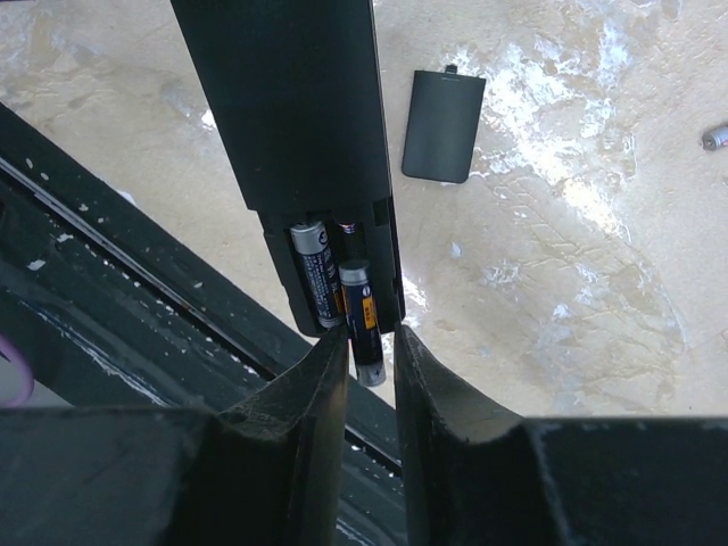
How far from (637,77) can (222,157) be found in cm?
23.1

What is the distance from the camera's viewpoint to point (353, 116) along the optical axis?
0.10 m

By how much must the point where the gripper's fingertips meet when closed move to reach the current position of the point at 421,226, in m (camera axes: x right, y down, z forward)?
(0.030, -0.049, 0.116)

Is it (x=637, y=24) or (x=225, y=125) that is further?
(x=637, y=24)

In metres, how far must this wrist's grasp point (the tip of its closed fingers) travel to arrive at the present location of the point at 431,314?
0.14

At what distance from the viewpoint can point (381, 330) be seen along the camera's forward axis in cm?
14.8

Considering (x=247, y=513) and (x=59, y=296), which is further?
(x=59, y=296)

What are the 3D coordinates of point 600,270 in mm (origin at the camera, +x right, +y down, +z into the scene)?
(135, -6, 265)

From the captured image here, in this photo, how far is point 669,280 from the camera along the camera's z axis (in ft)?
0.87

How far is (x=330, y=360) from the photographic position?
10.8cm

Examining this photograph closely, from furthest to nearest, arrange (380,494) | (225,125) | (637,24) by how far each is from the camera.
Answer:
(380,494) → (637,24) → (225,125)

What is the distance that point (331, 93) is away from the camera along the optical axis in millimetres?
93

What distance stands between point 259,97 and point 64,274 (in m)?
0.26

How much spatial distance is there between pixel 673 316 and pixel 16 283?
41.8cm

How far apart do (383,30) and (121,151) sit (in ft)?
0.55

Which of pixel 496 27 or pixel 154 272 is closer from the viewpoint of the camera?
pixel 496 27

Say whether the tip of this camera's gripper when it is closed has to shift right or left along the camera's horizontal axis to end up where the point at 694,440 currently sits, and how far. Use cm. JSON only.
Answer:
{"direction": "right", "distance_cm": 2.5}

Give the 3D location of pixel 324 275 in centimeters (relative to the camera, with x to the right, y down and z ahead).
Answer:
(-1.4, -0.1, 13.0)

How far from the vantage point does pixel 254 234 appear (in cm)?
27.4

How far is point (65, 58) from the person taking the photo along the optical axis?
0.818 ft

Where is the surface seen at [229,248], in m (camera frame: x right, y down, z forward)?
(-0.089, -0.019, 0.278)

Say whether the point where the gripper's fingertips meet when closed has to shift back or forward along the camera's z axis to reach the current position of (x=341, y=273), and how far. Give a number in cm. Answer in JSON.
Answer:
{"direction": "back", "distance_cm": 2.1}

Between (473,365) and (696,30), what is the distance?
0.22 metres

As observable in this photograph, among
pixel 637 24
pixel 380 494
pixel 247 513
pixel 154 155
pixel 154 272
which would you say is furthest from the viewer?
pixel 380 494

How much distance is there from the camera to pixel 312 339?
294 mm

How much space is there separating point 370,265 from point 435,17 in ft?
0.56

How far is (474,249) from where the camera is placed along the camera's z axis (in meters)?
0.27
